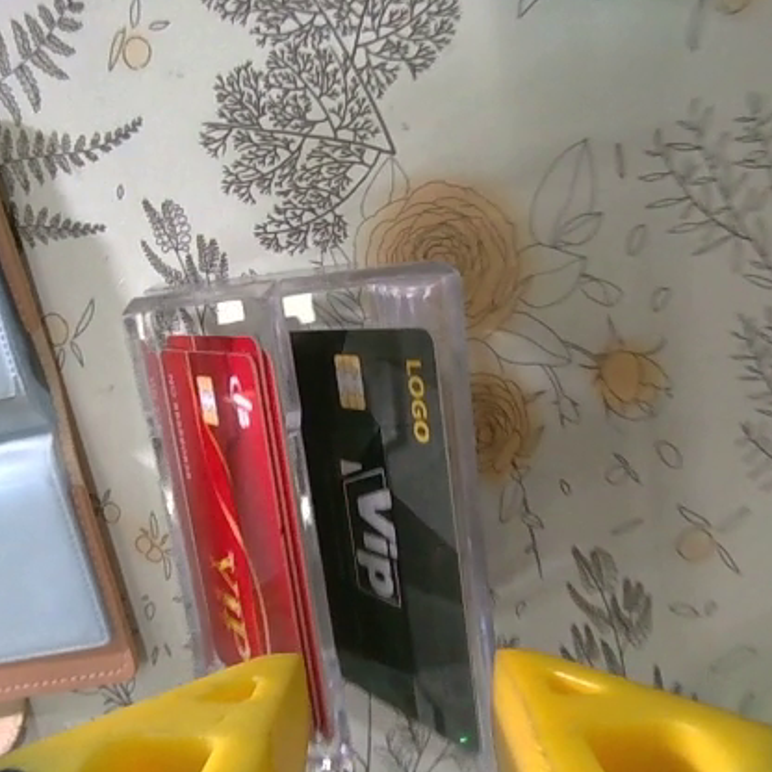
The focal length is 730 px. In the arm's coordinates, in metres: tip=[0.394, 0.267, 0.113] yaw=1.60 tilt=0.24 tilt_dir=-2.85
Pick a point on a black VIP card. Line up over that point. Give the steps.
Black VIP card: at (377, 503)
Spot straight below the gripper: (413, 544)
Offset right in the picture ≈ -0.008 m
Offset up in the picture ≈ 0.005 m
Picture right, in the arm's axes = (cos(yaw), sin(yaw)) = (cos(1.60), sin(1.60)) = (-0.029, 1.000)
Picture up, in the arm's axes = (-sin(yaw), cos(yaw)) = (-1.000, -0.029)
Move = offset right × picture right + offset up × picture up = -0.008 × (-0.029, 1.000) + 0.005 × (-1.000, -0.029) = (-0.005, -0.008) m
Target = tip + move = (0.394, 0.267) + (-0.005, -0.008) = (0.389, 0.259) m
Length of the move = √((-0.005)² + (-0.008)²) = 0.009 m
Lined up already (within 0.02 m)? 0.009 < 0.02, so yes
